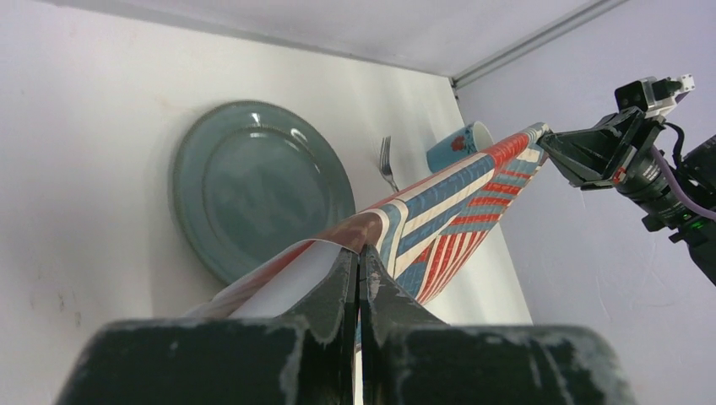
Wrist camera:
Input: Now determine: the spot at pixel [382, 293] or the spot at pixel [610, 66], which is farther from the camera?
A. the spot at pixel [382, 293]
B. the spot at pixel [610, 66]
Output: B. the spot at pixel [610, 66]
Input: Depth estimate for the spot at pixel [154, 141], please.
A. 15.8 centimeters
B. 32.9 centimeters
Output: B. 32.9 centimeters
Input: Length of the straight line joining the spot at pixel [25, 284] and the spot at pixel [588, 52]?
A. 139.1 centimeters
B. 92.7 centimeters
Output: B. 92.7 centimeters
Input: Assess if the spot at pixel [444, 40] is at a larger distance from the camera than the spot at pixel [25, 284].
A. No
B. Yes
Output: B. Yes
Input: What's the straight distance from the spot at pixel [444, 40] over to the spot at pixel [382, 293]?
A. 48.2 centimeters
B. 68.1 centimeters
Output: B. 68.1 centimeters
Input: I'm checking: the spot at pixel [588, 52] further than 100 centimeters from the camera?
A. No
B. Yes
Output: A. No
Input: Using depth, how far is the spot at pixel [154, 141] from the spot at pixel [642, 42]?
A. 27.9 centimeters
B. 146.4 centimeters
C. 48.5 centimeters
D. 84.3 centimeters
Output: D. 84.3 centimeters
